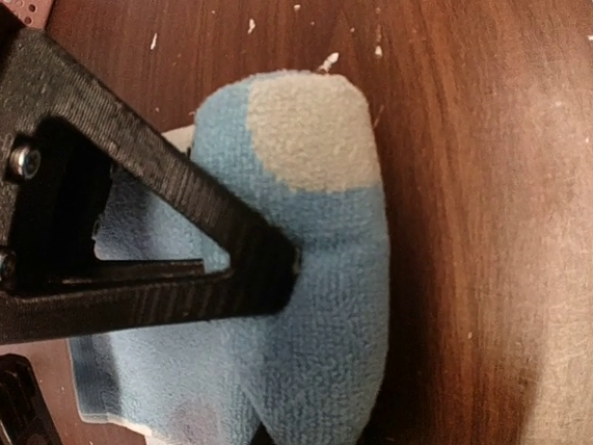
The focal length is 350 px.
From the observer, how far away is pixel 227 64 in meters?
0.127

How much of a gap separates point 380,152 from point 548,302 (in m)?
0.063

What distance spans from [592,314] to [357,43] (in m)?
0.106

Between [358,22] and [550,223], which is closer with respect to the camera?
[550,223]

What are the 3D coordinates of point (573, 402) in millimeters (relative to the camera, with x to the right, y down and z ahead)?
(77, 50, 66)

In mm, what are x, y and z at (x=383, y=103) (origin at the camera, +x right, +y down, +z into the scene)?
(25, -35, 97)

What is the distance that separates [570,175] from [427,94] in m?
0.046

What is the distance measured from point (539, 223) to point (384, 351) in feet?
0.171

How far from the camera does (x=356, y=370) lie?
6.9 cm

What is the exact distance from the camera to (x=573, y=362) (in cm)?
6.8

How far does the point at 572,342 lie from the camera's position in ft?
0.225

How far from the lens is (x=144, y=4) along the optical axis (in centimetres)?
16.2

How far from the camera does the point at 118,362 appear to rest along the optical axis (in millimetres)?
126

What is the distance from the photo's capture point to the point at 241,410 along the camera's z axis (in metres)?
0.076

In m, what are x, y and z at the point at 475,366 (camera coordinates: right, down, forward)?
(0.049, 0.039, 0.082)

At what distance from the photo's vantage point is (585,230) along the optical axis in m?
0.069

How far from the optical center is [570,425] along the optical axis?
0.066m

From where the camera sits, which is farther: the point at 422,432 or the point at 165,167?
the point at 422,432

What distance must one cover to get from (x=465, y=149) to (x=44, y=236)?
10.7 centimetres

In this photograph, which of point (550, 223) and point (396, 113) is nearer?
point (550, 223)

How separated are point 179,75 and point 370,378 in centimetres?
14.0
